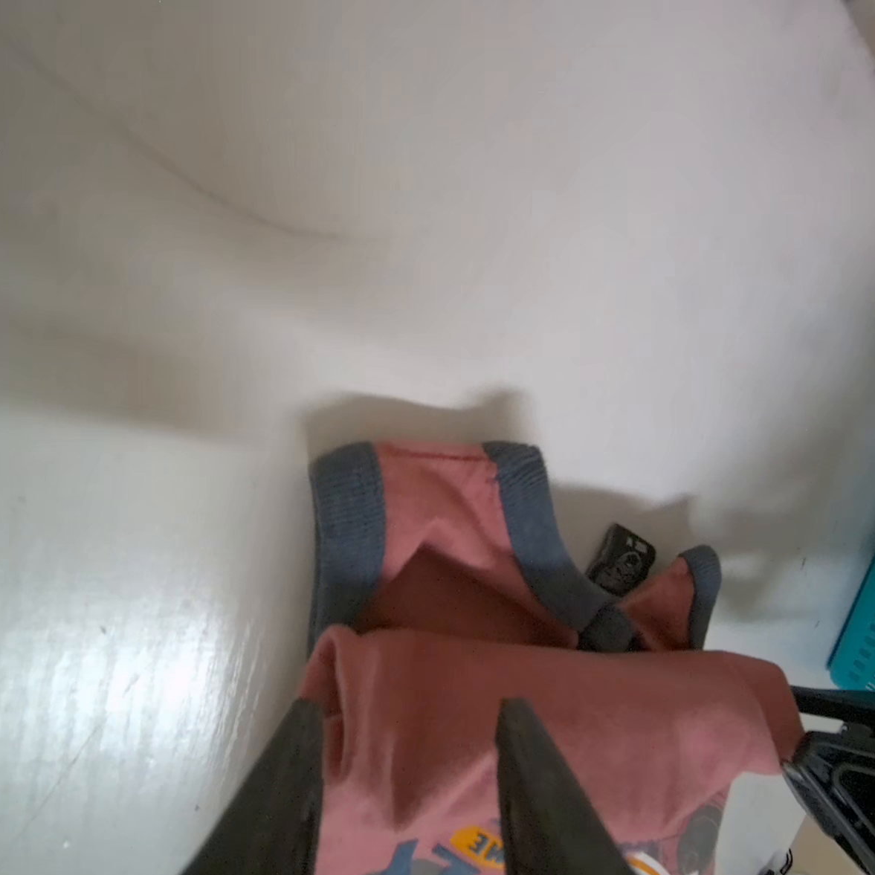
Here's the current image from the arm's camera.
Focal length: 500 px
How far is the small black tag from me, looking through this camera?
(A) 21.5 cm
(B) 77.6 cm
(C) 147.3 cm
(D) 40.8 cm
(A)
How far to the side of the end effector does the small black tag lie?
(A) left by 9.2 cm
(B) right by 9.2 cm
(B)
